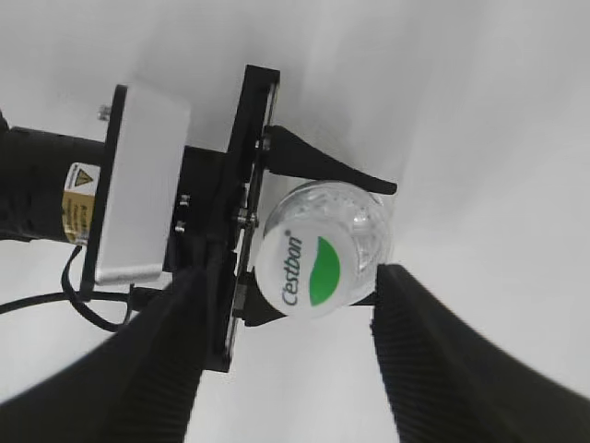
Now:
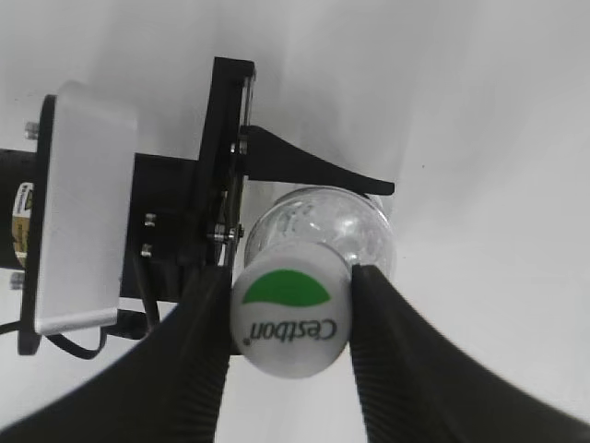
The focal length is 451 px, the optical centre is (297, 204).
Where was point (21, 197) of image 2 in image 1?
[72, 175]
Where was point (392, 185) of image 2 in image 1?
[394, 185]
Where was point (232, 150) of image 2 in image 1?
[257, 146]
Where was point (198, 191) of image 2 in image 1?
[226, 179]
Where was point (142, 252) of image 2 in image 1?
[176, 227]
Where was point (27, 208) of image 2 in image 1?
[77, 184]
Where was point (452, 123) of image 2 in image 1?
[453, 134]
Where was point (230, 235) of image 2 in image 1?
[251, 219]
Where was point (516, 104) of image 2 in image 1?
[512, 121]
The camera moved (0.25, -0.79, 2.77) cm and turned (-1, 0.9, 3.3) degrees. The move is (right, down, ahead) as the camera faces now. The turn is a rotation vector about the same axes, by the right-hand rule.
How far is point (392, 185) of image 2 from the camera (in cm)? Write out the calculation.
In image 1: (394, 185)
Lens distortion: small
Without the rotation = (394, 185) rotated by (1, -0.9, -3.3) degrees = (385, 172)
Disparity in y = 172 - 185 = -13 px
Pixels from centre = 172 - 204 = -32 px
Depth = (focal length * move down - pixels from centre * move ahead) / disparity = (451 * (-0.79) - (-32) * 2.77) / (-13) = (-356.29 - (-88.64)) / (-13) = -267.65 / (-13) = 20.6 cm
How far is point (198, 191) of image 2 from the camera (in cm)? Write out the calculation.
In image 1: (226, 179)
Lens distortion: small
Without the rotation = (226, 179) rotated by (1, -0.9, -3.3) degrees = (217, 175)
Disparity in x = 217 - 198 = 19 px
Pixels from centre = 217 - 297 = -80 px
Depth = (focal length * move right - pixels from centre * move ahead) / disparity = (451 * 0.25 - (-80) * 2.77) / 19 = (112.75 - (-221.6)) / 19 = 334.35 / 19 = 17.6 cm
